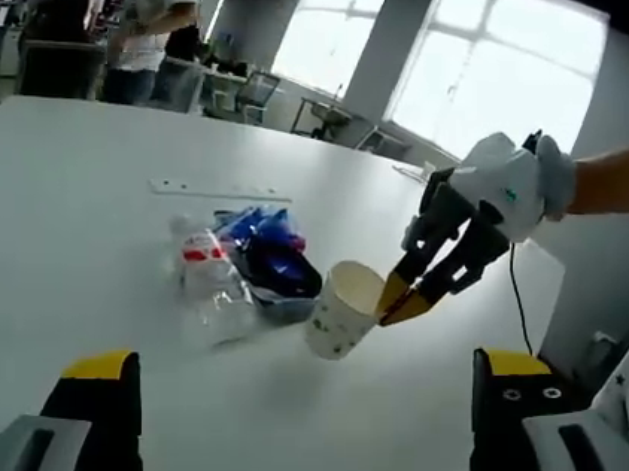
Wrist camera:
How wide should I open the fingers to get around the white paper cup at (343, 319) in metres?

About 0.054 m

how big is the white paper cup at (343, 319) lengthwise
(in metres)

About 0.097 m

